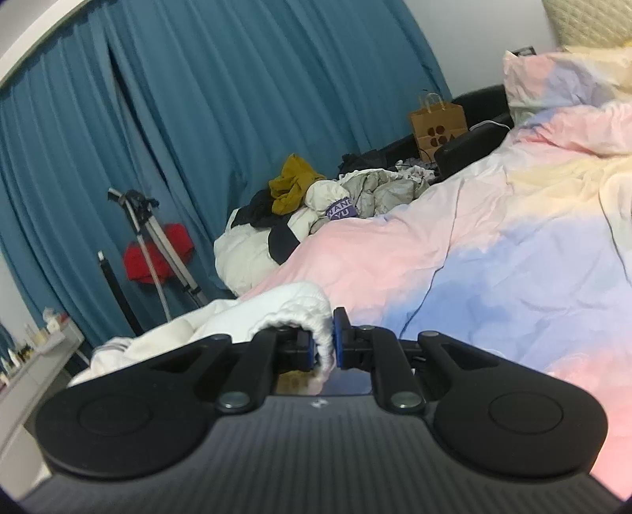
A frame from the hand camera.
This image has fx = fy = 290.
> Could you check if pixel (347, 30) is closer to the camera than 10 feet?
yes
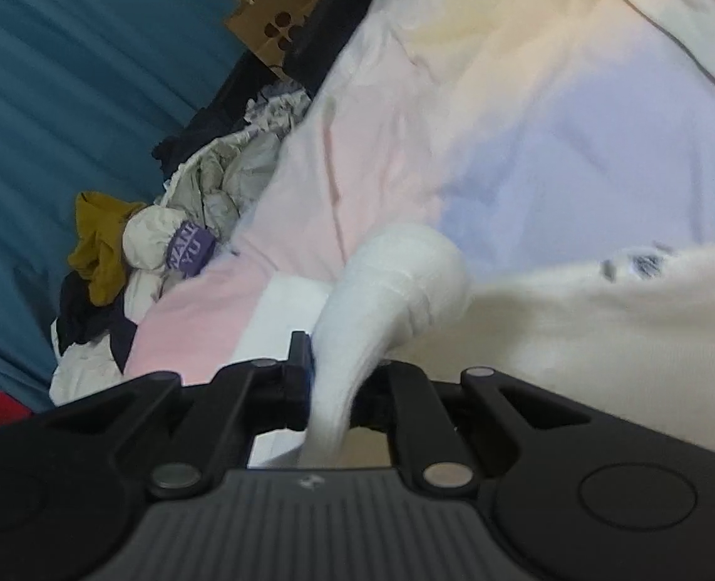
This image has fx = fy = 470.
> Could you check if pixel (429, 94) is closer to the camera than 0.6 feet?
no
